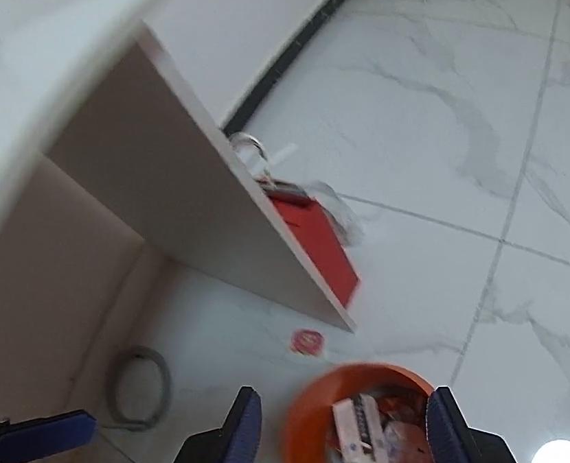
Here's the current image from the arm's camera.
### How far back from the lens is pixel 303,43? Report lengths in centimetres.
136.6

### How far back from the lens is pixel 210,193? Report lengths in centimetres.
48.2

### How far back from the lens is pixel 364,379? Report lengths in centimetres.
60.9

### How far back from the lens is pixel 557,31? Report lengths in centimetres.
105.9

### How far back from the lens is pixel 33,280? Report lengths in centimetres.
79.3

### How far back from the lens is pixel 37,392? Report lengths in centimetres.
83.4

